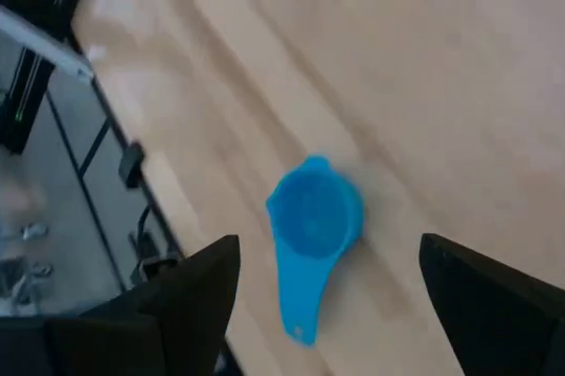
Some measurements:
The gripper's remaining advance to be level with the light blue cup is 13.1 cm.
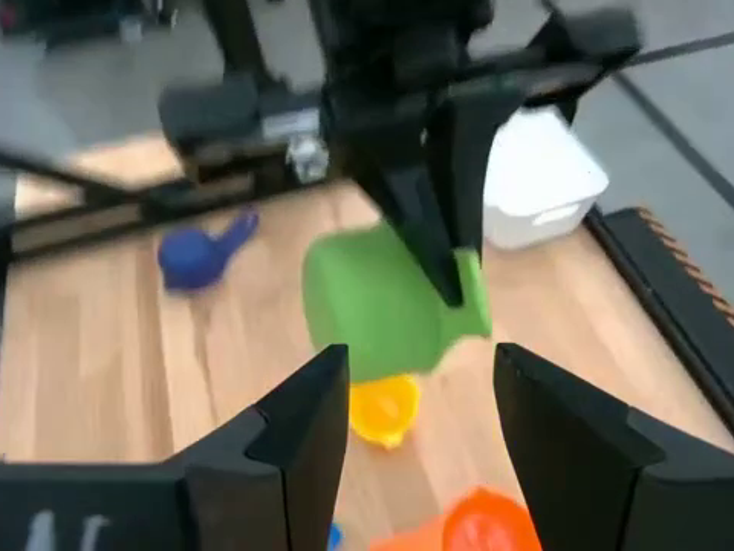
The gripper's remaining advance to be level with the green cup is 9.7 cm.
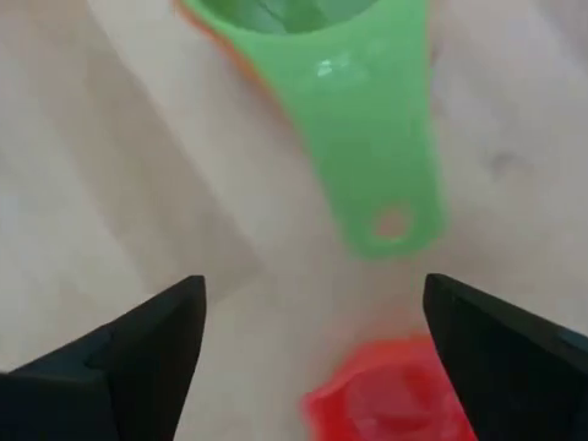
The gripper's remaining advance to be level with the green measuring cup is 1.7 cm.
